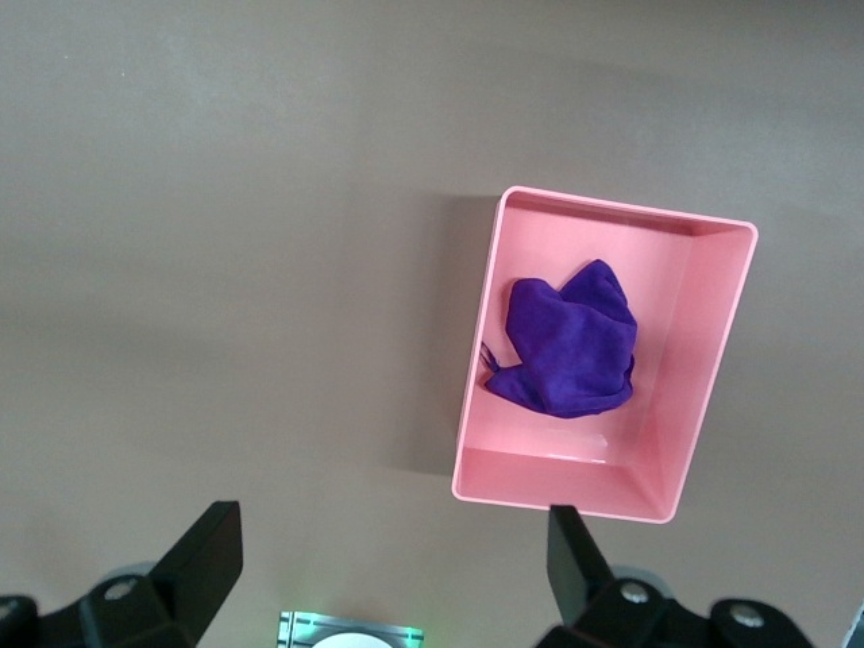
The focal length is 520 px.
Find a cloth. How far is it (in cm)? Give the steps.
Location: (567, 343)
Opposite edges: (557, 416), (567, 282)
Size in pixels = sqrt((567 - 557)^2 + (416 - 282)^2) = 134 px
True size ≈ 15.0 cm
Distance = focal length * true size / size in pixels = 520 * 15.0 / 134 = 58.2 cm
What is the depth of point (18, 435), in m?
0.63
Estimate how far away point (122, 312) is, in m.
0.59
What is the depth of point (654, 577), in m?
0.69
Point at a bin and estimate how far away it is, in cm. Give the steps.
Location: (616, 208)
Opposite edges: (476, 340), (714, 379)
Size in pixels = sqrt((714 - 476)^2 + (379 - 340)^2) = 241 px
True size ≈ 25.2 cm
Distance = focal length * true size / size in pixels = 520 * 25.2 / 241 = 54.4 cm
